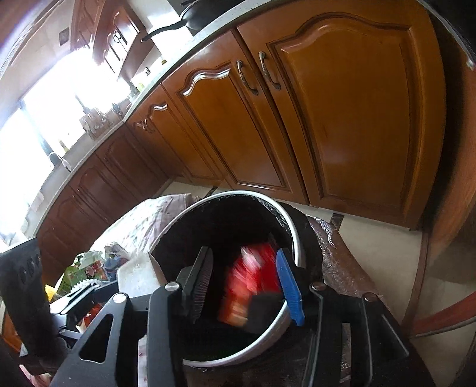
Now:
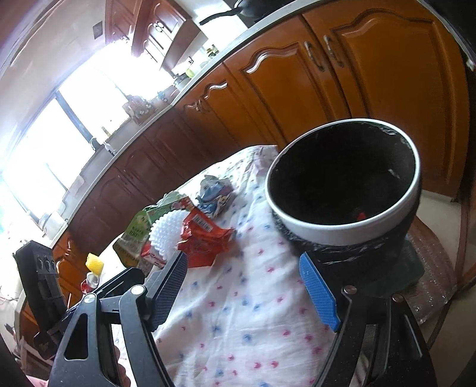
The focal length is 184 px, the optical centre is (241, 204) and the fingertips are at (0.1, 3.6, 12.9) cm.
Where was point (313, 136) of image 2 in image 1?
[201, 208]
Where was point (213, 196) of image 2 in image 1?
[113, 267]
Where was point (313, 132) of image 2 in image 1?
[200, 202]
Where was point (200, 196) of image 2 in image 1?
[104, 264]
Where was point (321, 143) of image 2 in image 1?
[211, 214]
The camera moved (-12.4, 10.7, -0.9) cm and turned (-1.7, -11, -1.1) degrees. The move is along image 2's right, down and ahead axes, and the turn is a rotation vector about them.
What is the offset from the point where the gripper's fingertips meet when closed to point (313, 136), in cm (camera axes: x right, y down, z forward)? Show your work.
Match in image 1: (201, 208)
Lens distortion: too large to triangulate
Depth ≈ 26.0 cm
Right of the camera ≈ 11.4 cm
Down from the camera ≈ -10.8 cm
Offset = (right, down, depth) - fingertips = (11.4, -10.8, 26.0) - (0.1, 3.6, 12.9) = (11.3, -14.4, 13.1) cm
Would closing now pinch that exact spot? no
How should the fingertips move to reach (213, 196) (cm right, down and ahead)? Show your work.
Match in image 1: (113, 267)
Lens distortion: too large to triangulate
Depth ≈ 29.0 cm
Right of the camera = (x - centre x) × depth / focal length = (213 - 241) × 29.0 / 184 = -4.4 cm
Down from the camera = (y - centre y) × depth / focal length = (196 - 204) × 29.0 / 184 = -1.3 cm
Offset = (right, down, depth) - fingertips = (-4.4, -1.3, 29.0) - (0.1, 3.6, 12.9) = (-4.5, -4.9, 16.1) cm
Would closing now pinch that exact spot? no
